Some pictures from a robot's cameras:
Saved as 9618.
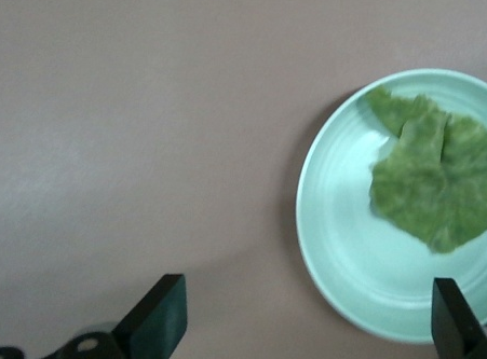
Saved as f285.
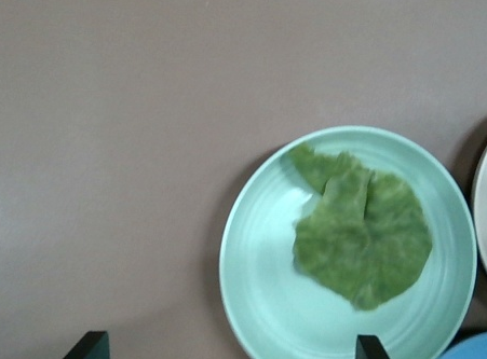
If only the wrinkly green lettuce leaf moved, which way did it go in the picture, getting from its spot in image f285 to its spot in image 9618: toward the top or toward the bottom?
toward the top
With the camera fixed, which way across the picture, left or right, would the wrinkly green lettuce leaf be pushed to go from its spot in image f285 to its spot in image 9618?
right
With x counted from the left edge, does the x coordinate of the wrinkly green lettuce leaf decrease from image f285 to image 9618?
no
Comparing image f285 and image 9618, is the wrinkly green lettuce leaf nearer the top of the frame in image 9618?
yes
